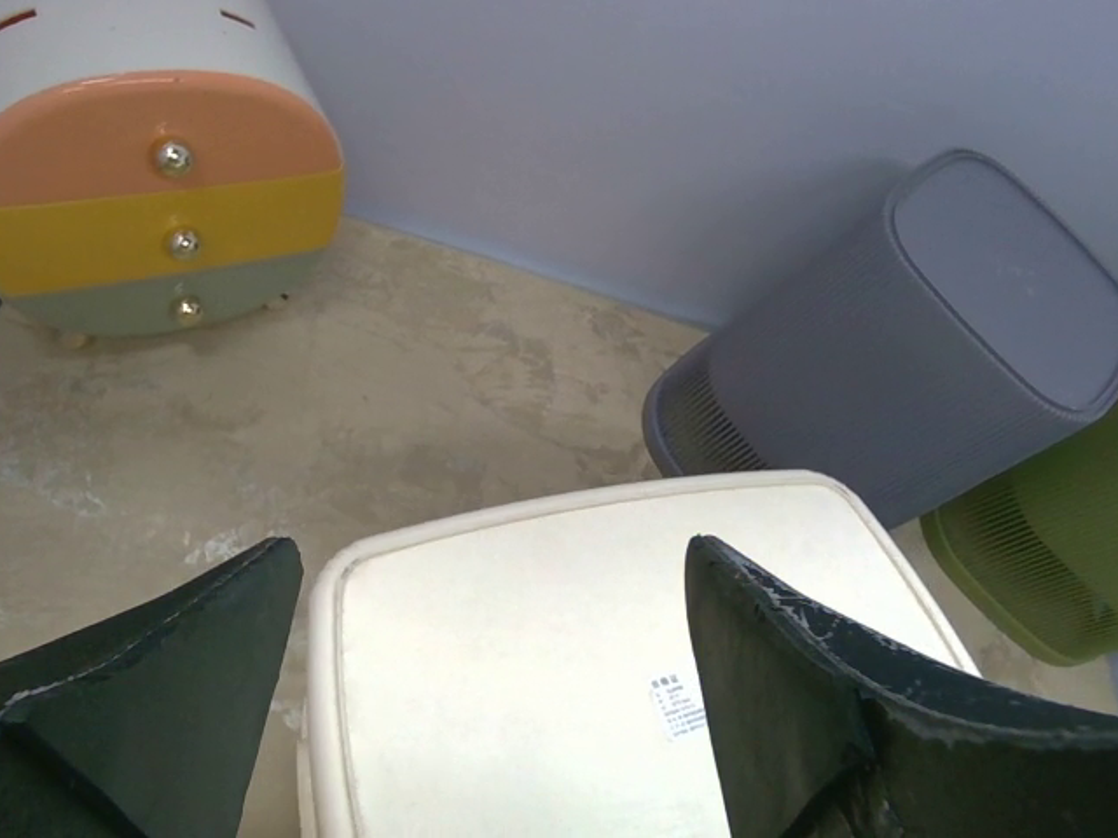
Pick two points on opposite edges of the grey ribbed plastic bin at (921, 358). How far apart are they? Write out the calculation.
Actual size ~ 19.4 cm
Edges: (805, 271), (975, 484)
Apparent size = sqrt((975 - 805)**2 + (484 - 271)**2) = 273 px
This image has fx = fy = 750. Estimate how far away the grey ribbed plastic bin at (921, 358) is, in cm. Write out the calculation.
Depth = focal length * actual size / apparent size = 750 * 19.4 / 273 = 53.3 cm
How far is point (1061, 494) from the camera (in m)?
0.675
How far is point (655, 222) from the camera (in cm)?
70.7
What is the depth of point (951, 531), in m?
0.769
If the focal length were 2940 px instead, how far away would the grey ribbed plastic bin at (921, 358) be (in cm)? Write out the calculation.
Depth = focal length * actual size / apparent size = 2940 * 19.4 / 273 = 208.9 cm
